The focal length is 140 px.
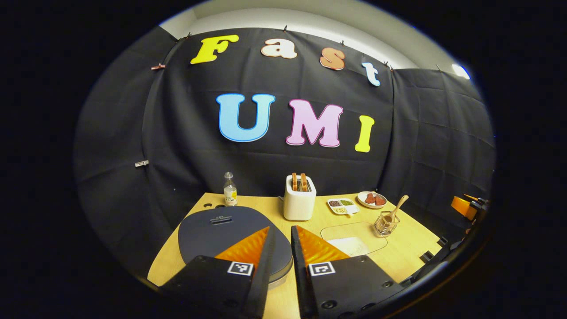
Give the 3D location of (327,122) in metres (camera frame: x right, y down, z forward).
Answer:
(0.268, -0.289, 0.824)

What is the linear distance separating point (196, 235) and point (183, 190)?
2.301ft

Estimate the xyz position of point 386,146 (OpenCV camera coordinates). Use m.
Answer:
(0.868, -0.152, 0.963)

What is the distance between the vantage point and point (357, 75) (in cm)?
77.8

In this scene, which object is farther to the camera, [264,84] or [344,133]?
[344,133]

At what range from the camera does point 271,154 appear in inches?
31.95

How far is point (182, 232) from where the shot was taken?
0.217m

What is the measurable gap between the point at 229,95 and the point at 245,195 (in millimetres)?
691

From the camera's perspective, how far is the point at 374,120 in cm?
88.2

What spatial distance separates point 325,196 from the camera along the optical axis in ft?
2.777

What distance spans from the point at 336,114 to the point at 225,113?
0.684m

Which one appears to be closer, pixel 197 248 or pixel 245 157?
pixel 197 248

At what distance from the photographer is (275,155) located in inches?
32.15

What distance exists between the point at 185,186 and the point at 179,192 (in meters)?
0.084

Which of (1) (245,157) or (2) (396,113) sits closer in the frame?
(1) (245,157)

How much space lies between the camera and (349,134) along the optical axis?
869 millimetres

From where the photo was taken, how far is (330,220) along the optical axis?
602 mm

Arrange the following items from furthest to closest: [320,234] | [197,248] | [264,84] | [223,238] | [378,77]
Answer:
[378,77]
[264,84]
[320,234]
[223,238]
[197,248]

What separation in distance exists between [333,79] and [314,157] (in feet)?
2.078

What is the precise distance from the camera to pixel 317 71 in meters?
0.729

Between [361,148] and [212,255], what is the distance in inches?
41.34

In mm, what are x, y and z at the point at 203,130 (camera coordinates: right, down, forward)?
(-467, -215, 706)

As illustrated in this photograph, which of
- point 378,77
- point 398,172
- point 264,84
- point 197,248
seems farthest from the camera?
point 398,172
